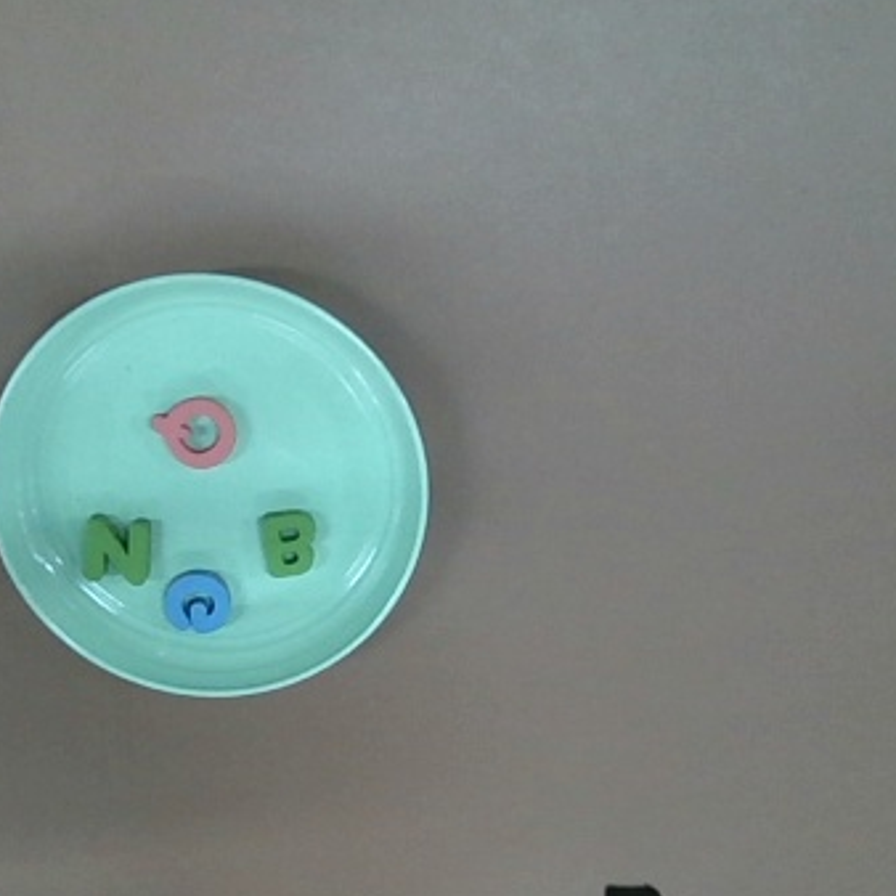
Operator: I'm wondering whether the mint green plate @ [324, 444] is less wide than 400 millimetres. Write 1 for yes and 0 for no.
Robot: 1
